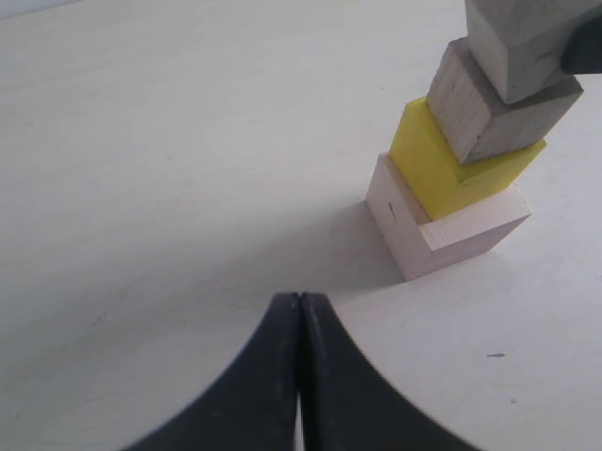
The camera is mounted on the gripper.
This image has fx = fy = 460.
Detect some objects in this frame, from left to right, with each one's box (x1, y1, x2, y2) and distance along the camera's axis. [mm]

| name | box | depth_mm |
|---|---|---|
| pale pink block | [367, 154, 531, 280] | 323 |
| yellow block | [390, 99, 546, 220] | 281 |
| gray block | [427, 38, 583, 163] | 238 |
| gray block | [466, 0, 602, 103] | 181 |

